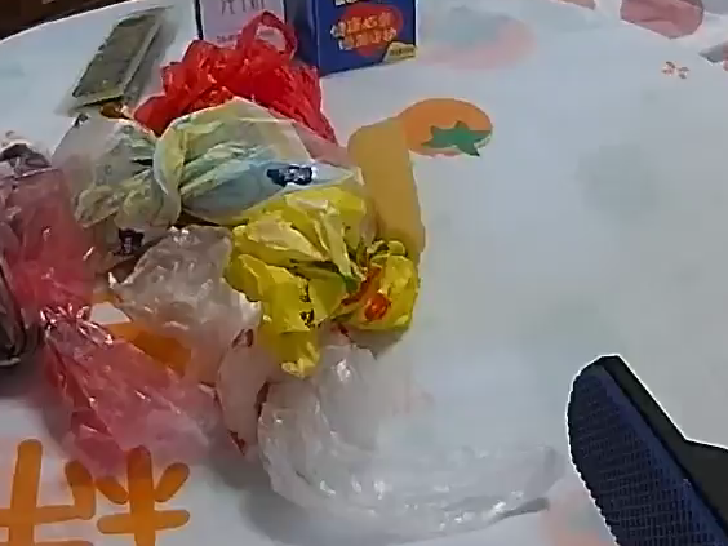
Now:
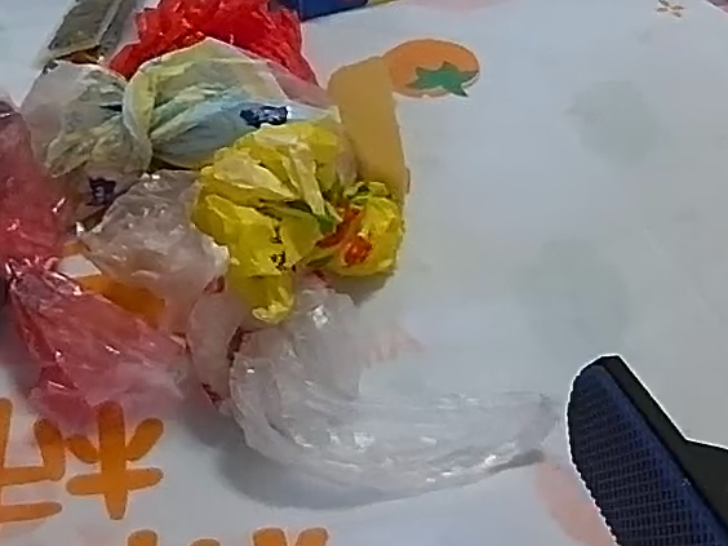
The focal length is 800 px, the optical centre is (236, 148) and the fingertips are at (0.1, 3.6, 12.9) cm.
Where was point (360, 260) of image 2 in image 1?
[379, 315]
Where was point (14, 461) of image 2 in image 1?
[46, 500]
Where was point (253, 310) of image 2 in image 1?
[282, 364]
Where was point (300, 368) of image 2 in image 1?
[324, 419]
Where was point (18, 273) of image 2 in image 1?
[53, 321]
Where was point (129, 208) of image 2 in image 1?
[159, 261]
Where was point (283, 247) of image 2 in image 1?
[312, 305]
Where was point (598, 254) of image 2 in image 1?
[601, 312]
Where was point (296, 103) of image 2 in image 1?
[319, 163]
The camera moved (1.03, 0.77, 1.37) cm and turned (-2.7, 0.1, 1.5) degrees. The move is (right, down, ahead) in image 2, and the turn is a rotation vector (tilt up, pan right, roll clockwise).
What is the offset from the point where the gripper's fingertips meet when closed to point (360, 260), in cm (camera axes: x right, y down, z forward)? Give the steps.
In image 1: (379, 315)
Lens distortion: too large to triangulate
Estimated depth ≈ 27.9 cm
Right of the camera = (x - centre x) * depth / focal length = (360 - 236) * 27.9 / 800 = 4.3 cm
Down from the camera = (y - centre y) * depth / focal length = (260 - 148) * 27.9 / 800 = 3.9 cm
Offset = (right, down, depth) - fingertips = (4.3, 3.9, 27.9) - (0.1, 3.6, 12.9) = (4.2, 0.3, 15.0) cm
Between the fingers? no
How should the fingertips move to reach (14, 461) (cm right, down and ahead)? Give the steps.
In image 1: (46, 500)
Lens distortion: large, but it has little effect on this depth
Corrected for the turn = (46, 500) rotated by (2.7, -0.1, -1.5) degrees = (57, 461)
Shift in x = 57 - 14 = 43 px
Pixels from centre = 57 - 236 = -179 px
Depth = (focal length * move right - pixels from centre * move ahead) / shift = (800 * 1.03 - (-179) * 1.37) / 43 = (824 - (-245.23)) / 43 = 1069.23 / 43 = 24.9 cm
Right of the camera ≈ -7.5 cm
Down from the camera ≈ 10.6 cm
Offset = (right, down, depth) - fingertips = (-7.5, 10.6, 24.9) - (0.1, 3.6, 12.9) = (-7.6, 7.0, 12.0) cm
Between the fingers? no
